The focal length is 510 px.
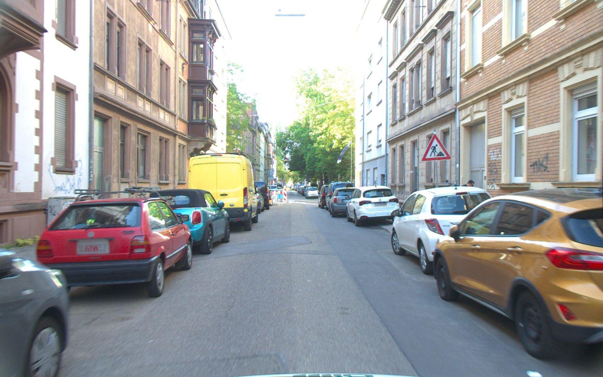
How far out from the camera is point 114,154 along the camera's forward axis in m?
17.3

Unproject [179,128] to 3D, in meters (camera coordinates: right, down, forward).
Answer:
(-6.75, -2.86, 26.88)

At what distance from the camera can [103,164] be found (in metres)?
16.9

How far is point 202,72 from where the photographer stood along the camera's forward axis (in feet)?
98.0

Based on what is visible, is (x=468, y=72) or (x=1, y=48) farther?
(x=468, y=72)

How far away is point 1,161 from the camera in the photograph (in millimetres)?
10670

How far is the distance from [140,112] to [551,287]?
18327 millimetres

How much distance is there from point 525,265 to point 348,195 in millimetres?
20884

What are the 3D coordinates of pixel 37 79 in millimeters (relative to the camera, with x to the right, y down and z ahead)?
(-6226, -2343, 11752)

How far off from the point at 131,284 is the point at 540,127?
1012 centimetres

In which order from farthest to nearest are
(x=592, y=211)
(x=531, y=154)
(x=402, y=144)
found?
1. (x=402, y=144)
2. (x=531, y=154)
3. (x=592, y=211)

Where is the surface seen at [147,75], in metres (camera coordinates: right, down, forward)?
(-6.84, -4.52, 21.85)

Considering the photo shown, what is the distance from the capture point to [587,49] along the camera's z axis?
33.5 ft

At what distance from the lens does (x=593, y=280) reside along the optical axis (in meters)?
4.28

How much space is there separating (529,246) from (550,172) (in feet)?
25.6

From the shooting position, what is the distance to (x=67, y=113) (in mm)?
14118

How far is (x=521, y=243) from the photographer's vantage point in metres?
5.13

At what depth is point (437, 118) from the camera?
20.2 metres

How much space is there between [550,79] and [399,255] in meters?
5.27

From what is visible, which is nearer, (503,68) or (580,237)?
(580,237)

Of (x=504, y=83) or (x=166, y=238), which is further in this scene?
(x=504, y=83)

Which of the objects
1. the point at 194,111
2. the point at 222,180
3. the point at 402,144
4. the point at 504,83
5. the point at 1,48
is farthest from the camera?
the point at 194,111

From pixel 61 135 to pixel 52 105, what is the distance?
47.7 inches
